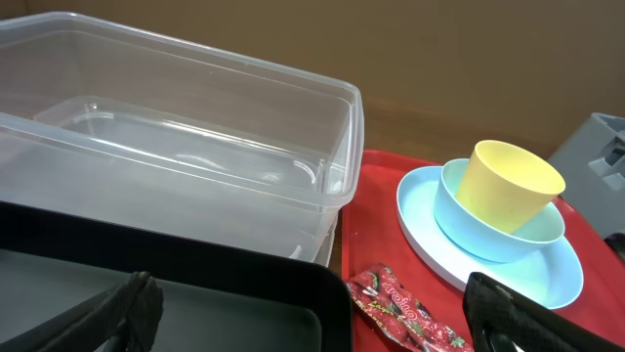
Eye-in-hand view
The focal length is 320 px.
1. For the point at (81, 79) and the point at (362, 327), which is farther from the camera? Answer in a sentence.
The point at (81, 79), it's more distant.
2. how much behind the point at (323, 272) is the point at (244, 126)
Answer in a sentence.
I'd say 155 mm.
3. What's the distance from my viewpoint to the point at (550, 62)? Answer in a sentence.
I'd estimate 530 mm.
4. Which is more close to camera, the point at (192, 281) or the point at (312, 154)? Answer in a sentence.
The point at (192, 281) sits closer.
